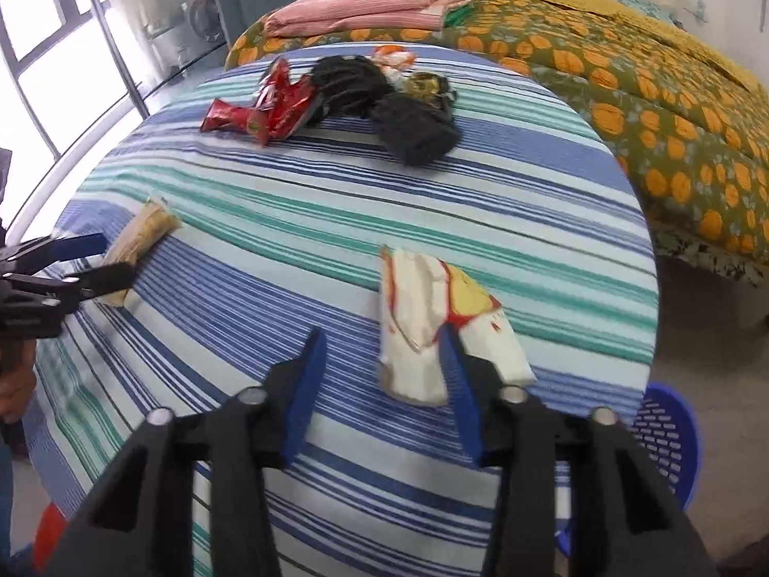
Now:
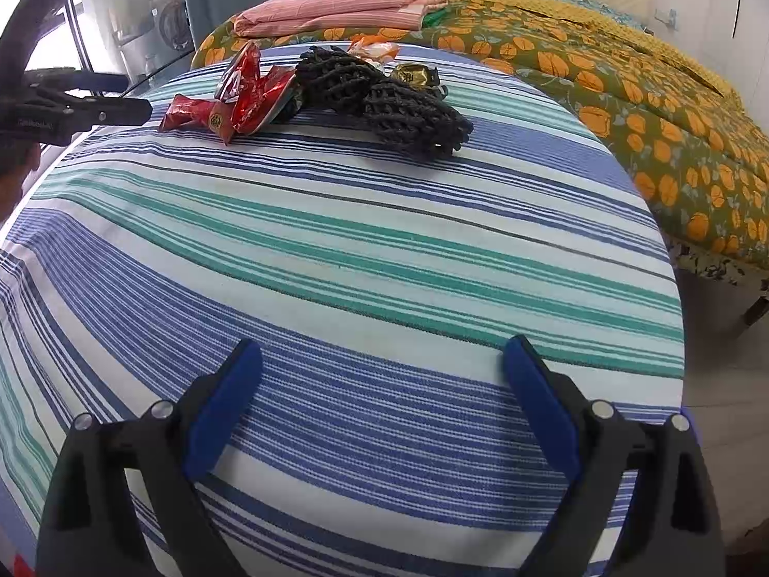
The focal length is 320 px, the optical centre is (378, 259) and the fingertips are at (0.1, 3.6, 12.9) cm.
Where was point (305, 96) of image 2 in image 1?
[330, 104]
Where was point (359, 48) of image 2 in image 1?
[379, 57]
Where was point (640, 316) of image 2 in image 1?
[610, 303]
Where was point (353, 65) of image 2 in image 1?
[368, 80]
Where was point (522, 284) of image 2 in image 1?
[505, 271]
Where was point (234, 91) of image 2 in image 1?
[269, 103]
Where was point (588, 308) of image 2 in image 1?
[561, 294]
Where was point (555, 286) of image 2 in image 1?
[534, 274]
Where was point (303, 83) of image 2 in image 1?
[327, 95]
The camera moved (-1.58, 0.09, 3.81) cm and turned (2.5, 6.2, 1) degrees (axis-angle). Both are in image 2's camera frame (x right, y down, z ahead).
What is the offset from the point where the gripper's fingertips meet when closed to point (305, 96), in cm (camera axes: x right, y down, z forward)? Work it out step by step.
Same point in image 1: (330, 104)
Lens distortion: too large to triangulate
Depth by eye ≈ 20.9 cm
Right of the camera ≈ -5.4 cm
Down from the camera ≈ -12.0 cm
Offset = (right, down, depth) - fingertips = (-5.4, -12.0, 20.9) - (0.1, 3.6, 12.9) = (-5.5, -15.6, 8.0) cm
Between the fingers? no
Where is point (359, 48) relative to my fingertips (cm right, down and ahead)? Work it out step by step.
Same point in image 1: (379, 57)
Lens distortion: too large to triangulate
Depth by eye ≈ 25.0 cm
Right of the camera ≈ -1.8 cm
Down from the camera ≈ -19.7 cm
Offset = (right, down, depth) - fingertips = (-1.8, -19.7, 25.0) - (0.1, 3.6, 12.9) = (-1.9, -23.3, 12.1) cm
Between the fingers? no
